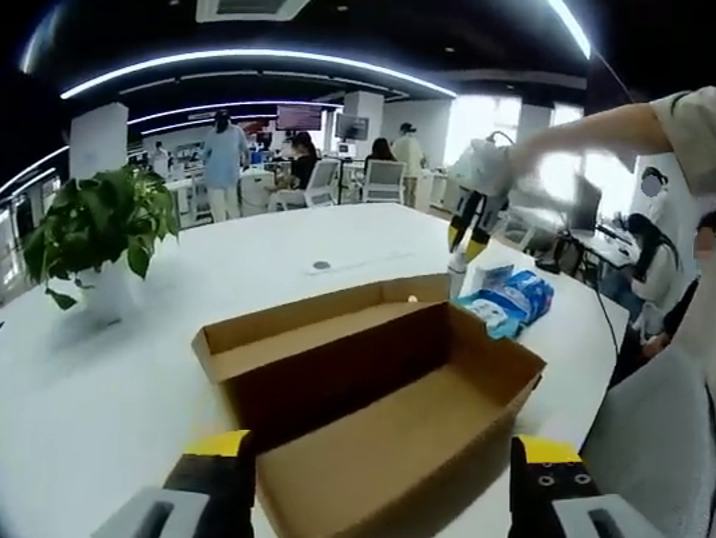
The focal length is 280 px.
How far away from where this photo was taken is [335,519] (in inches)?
6.58

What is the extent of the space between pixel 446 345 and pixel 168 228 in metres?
0.576

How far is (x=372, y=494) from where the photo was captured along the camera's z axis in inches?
7.57

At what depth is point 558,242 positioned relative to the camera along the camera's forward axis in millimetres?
922

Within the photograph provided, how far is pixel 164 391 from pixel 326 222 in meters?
0.799

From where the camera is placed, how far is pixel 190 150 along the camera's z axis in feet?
15.564

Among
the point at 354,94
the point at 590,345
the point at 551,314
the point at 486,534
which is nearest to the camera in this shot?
the point at 486,534

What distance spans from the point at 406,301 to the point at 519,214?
2209mm

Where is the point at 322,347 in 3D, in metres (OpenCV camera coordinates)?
(-0.035, 0.075, 0.261)

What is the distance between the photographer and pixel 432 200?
463.7cm

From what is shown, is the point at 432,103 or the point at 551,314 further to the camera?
the point at 432,103

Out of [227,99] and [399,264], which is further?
[227,99]

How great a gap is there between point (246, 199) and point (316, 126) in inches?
49.39

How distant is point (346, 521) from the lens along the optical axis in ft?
0.546

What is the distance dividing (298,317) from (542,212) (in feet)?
7.712

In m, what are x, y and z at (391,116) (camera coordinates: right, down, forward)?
(0.689, -3.603, 5.884)

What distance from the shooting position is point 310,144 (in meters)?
2.688

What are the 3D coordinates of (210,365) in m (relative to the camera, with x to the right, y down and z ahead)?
(-0.148, 0.088, 0.238)

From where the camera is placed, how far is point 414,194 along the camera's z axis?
374.2 centimetres

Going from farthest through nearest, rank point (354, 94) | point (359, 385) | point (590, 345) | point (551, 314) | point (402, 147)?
point (354, 94) > point (402, 147) > point (551, 314) > point (590, 345) > point (359, 385)

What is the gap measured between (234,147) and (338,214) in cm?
194.6

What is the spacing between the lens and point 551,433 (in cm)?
24.1

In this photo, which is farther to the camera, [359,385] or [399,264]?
[399,264]
